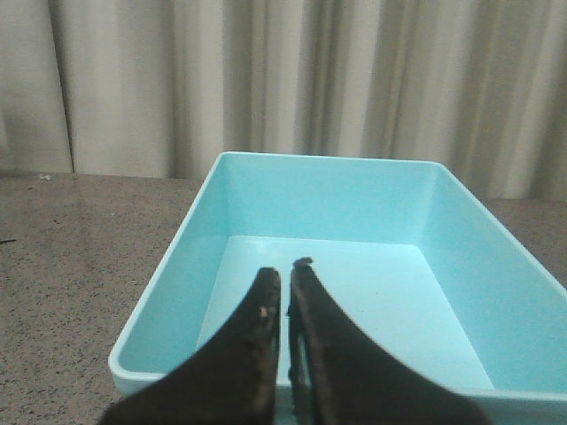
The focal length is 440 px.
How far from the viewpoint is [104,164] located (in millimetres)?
668

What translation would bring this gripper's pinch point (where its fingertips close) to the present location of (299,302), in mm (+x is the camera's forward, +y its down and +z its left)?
(-25, -10, -4)

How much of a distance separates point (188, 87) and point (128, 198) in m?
0.187

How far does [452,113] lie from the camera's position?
63.6cm

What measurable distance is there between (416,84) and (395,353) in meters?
0.432

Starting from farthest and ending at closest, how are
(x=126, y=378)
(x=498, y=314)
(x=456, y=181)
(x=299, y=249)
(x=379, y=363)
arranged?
(x=299, y=249), (x=456, y=181), (x=498, y=314), (x=126, y=378), (x=379, y=363)

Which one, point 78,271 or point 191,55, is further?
point 191,55

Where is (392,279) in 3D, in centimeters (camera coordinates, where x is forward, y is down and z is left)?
(43.4, 8.4, -10.7)

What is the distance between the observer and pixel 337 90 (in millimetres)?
649

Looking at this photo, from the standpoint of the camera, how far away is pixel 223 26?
585mm

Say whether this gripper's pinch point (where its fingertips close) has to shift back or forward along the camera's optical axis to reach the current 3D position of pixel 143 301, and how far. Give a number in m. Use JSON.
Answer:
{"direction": "forward", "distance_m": 0.112}

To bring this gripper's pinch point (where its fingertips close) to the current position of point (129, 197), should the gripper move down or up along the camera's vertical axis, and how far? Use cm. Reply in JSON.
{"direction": "up", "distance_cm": 3.0}

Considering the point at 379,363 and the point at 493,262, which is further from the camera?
the point at 493,262

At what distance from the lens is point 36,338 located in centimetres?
34.6

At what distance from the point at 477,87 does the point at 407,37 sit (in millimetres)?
124

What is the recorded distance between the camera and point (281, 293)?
0.094m

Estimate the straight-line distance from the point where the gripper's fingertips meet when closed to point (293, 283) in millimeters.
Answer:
20

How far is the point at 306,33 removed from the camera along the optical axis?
59.6 centimetres

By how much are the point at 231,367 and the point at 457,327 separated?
35.4 cm

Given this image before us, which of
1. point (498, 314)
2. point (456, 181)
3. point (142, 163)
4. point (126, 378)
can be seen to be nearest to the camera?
point (126, 378)

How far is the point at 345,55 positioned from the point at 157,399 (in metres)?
0.623

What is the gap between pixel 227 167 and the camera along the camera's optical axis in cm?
46.9

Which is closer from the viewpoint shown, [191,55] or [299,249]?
[299,249]

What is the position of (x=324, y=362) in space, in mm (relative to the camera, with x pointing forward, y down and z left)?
(68, 26, -6)

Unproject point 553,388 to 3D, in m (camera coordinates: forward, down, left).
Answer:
(0.248, 0.109, -0.152)

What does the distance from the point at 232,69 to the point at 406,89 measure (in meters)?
0.259

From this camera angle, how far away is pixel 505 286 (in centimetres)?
30.9
